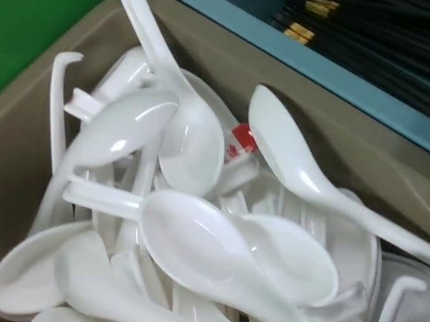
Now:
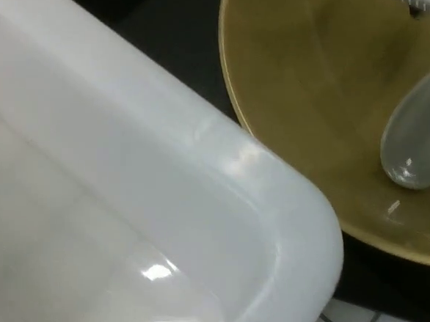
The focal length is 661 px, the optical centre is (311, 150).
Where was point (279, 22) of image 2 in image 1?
out of view
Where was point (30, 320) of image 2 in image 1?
out of view
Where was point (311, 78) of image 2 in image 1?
out of view
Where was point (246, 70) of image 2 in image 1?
out of view
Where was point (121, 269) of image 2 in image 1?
out of view
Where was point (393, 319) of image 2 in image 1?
out of view
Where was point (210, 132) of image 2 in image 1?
out of view
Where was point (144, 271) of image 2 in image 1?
out of view
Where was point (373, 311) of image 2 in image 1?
out of view
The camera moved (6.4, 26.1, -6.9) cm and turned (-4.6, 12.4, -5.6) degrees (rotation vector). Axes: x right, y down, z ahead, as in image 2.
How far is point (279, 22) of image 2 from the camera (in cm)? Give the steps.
Same point in image 1: out of view, so can't triangulate
Depth by eye ~ 33.9 cm
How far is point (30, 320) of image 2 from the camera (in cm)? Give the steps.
Same point in image 1: out of view, so can't triangulate
Depth by eye ~ 33.2 cm
